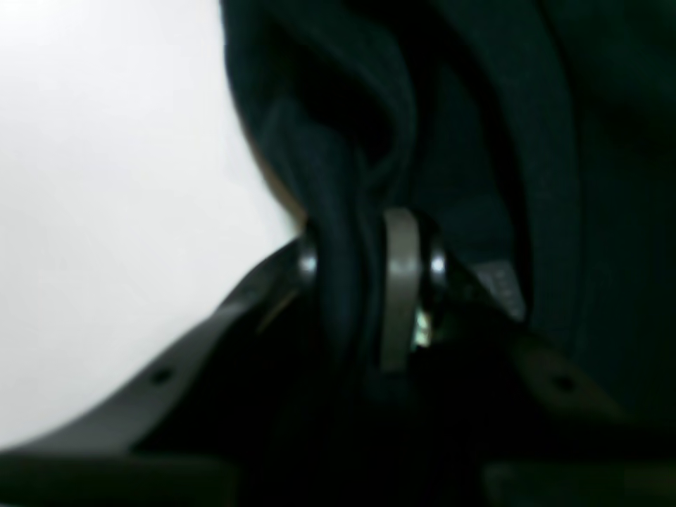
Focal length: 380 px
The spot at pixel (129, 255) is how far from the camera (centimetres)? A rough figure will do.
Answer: The spot at pixel (129, 255) sits about 10 cm away.
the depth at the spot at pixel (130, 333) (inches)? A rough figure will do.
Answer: Looks like 4 in.
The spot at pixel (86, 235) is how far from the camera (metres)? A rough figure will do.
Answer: Looks like 0.10 m.
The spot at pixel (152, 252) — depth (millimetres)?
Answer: I'd estimate 106 mm.
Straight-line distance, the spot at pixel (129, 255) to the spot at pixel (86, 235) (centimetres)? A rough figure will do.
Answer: That's roughly 1 cm.
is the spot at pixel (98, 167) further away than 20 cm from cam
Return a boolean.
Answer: false
